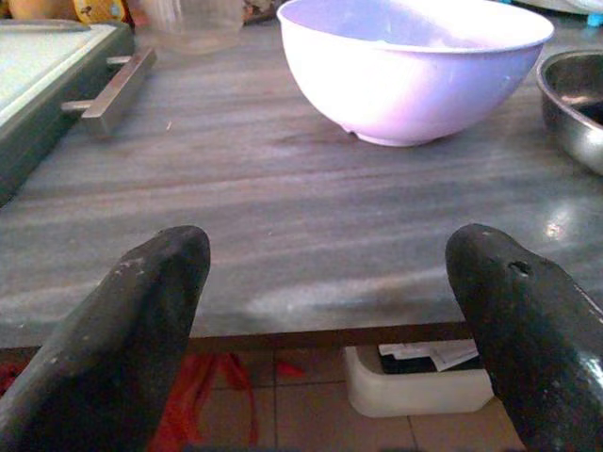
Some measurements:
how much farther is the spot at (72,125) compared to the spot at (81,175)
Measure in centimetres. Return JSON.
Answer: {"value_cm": 3.9}
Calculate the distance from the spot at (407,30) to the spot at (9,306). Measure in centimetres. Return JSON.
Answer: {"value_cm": 26.2}
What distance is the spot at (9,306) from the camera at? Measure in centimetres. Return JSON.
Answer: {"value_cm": 13.2}
